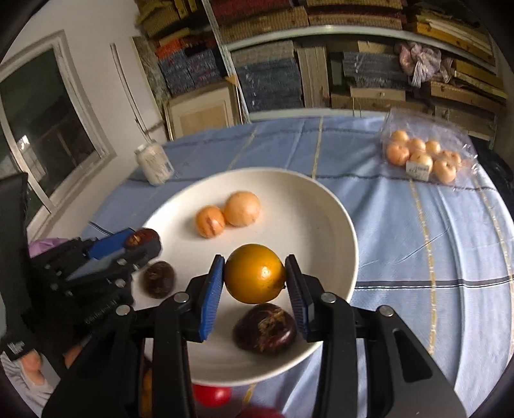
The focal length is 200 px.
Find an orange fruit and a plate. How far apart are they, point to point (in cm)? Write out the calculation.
Orange fruit: at (255, 278), depth ≈ 9.9 cm
Plate: at (321, 206), depth ≈ 20.1 cm
Gap in the image plane ≈ 8.2 cm
Depth gap = 20.1 − 9.9 = 10.2 cm
Straight-line distance = √(gap in the image plane² + depth gap²) = √(8.2² + 10.2²) = 13.1 cm
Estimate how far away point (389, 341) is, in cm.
4.5
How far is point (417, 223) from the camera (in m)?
0.17
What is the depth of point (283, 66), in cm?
92.4
